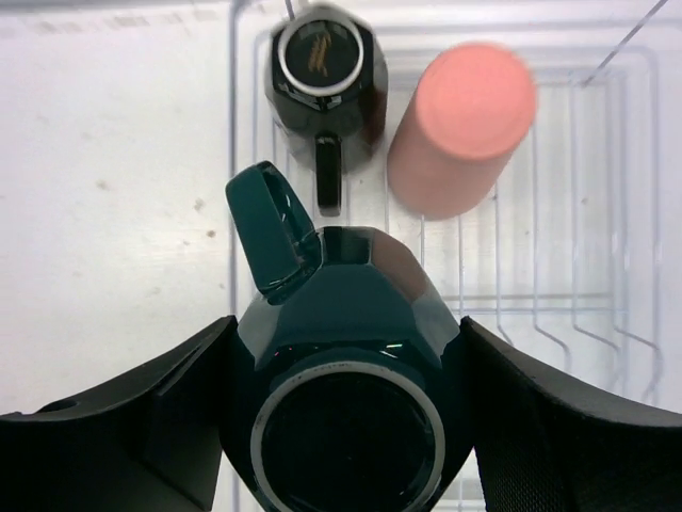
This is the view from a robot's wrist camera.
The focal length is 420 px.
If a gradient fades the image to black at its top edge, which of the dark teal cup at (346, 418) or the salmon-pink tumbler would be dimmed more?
The salmon-pink tumbler.
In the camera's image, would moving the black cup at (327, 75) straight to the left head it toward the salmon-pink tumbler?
No.
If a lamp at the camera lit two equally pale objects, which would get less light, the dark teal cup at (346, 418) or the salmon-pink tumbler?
The salmon-pink tumbler.
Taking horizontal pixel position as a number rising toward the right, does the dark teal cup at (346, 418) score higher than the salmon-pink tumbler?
No.
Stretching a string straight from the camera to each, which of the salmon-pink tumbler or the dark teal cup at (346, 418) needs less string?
The dark teal cup.
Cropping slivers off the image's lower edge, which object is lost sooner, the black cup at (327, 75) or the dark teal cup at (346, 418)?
The dark teal cup.
